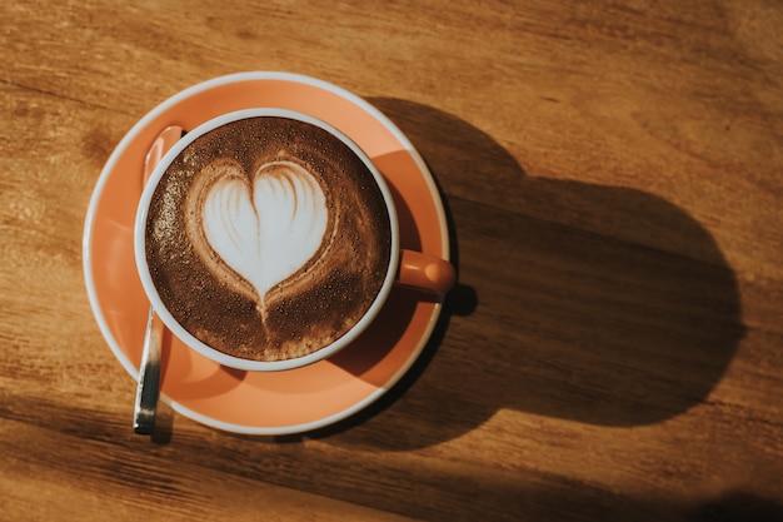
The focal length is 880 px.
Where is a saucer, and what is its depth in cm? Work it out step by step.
Location: (265, 388)
Endpoints: (198, 85), (323, 426)
Size in pixels = sqrt((323 - 198)^2 + (426 - 85)^2) = 363 px
True size ≈ 15.3 cm
Distance = focal length * true size / size in pixels = 880 * 15.3 / 363 = 37.1 cm
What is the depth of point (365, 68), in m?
0.409
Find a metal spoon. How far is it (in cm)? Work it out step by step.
Location: (154, 321)
Endpoints: (144, 433), (166, 128)
Size in pixels = sqrt((166 - 144)^2 + (433 - 128)^2) = 306 px
True size ≈ 12.6 cm
Distance = focal length * true size / size in pixels = 880 * 12.6 / 306 = 36.2 cm
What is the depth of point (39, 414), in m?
0.392
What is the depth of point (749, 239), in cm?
42.0
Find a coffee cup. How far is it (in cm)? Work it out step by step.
Location: (272, 240)
Endpoints: (139, 210), (452, 283)
Size in pixels = sqrt((452 - 139)^2 + (283 - 210)^2) = 321 px
True size ≈ 12.2 cm
Distance = focal length * true size / size in pixels = 880 * 12.2 / 321 = 33.4 cm
